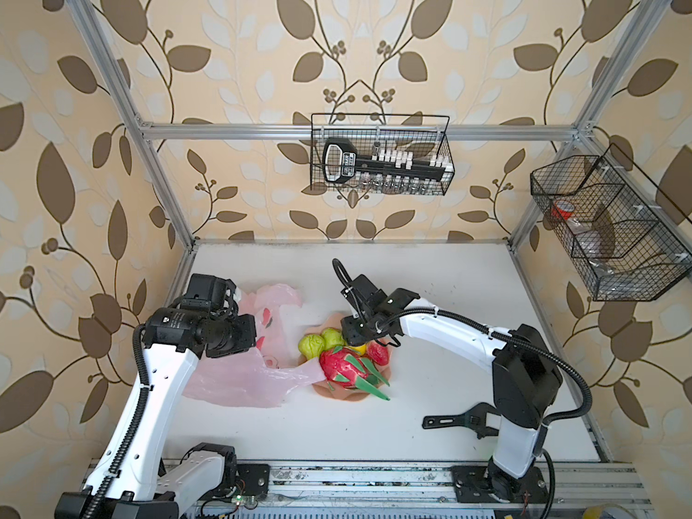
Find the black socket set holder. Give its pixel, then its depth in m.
(393, 170), 0.854 m
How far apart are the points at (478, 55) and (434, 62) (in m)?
0.10
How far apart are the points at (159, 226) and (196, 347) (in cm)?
72.8
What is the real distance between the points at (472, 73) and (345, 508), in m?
1.04
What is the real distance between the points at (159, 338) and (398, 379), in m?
0.64
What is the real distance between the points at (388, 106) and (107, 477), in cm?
93.1
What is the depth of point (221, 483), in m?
0.64
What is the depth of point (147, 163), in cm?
99.1
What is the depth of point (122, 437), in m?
0.41
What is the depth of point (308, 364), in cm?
75.0
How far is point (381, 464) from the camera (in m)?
0.79
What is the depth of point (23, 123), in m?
0.61
